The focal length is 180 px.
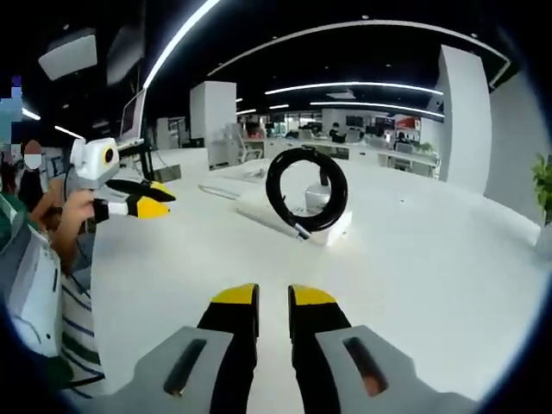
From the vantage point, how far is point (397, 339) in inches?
3.84

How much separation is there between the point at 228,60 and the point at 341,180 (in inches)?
173.34

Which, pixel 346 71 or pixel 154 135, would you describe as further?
pixel 154 135

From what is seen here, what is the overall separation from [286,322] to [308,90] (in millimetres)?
5712

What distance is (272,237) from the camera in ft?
0.885

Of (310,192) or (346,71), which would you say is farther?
(346,71)

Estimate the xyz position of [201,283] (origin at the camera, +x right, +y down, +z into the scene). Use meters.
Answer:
(-0.080, 0.085, 0.175)

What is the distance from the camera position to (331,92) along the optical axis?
4.461 metres

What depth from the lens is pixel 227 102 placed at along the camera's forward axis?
4288mm

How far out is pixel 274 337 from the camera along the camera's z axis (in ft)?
0.391

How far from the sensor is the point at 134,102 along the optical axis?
1.900ft

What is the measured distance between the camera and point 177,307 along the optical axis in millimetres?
138

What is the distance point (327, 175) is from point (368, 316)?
0.541ft

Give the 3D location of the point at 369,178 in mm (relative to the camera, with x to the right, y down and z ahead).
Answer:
(380, -111, 651)

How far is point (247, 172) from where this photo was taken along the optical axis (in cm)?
61.6

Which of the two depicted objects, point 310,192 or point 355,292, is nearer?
point 355,292

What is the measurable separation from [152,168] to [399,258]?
6.107 feet
